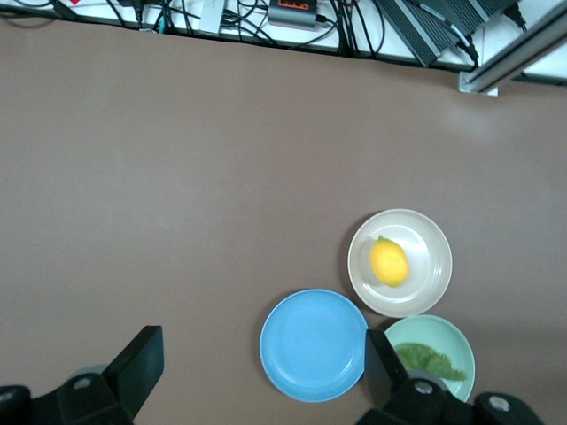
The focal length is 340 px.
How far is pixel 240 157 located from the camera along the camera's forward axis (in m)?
0.644

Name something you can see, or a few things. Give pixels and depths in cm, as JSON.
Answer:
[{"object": "beige plate", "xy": [429, 248], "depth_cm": 64.7}, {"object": "lemon", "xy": [389, 263], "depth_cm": 58.2}, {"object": "mint plate", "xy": [454, 341], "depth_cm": 63.6}, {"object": "lettuce", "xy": [430, 361], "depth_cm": 63.2}]

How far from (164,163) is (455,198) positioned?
1.845ft

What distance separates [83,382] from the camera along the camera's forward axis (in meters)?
0.105

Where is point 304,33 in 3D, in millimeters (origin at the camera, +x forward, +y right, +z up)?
(667, 35, 358)

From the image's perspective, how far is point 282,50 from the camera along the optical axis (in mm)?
664

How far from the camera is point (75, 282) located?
23.90 inches

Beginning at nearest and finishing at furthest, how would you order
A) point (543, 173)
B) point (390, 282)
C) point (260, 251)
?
point (390, 282), point (260, 251), point (543, 173)

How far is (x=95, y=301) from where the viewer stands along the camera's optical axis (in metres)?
0.608

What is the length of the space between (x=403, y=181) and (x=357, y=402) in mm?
423

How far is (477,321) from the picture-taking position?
0.657 m

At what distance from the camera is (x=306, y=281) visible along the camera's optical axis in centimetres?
63.9

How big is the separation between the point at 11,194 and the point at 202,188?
1.105 feet

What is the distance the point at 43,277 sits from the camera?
1.980 feet

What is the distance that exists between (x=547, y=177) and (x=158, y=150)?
2.517ft

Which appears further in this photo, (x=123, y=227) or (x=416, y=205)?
(x=416, y=205)

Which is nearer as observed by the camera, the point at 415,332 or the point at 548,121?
the point at 415,332

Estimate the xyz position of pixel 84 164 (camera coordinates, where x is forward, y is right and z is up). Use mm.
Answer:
(621, -367, 95)
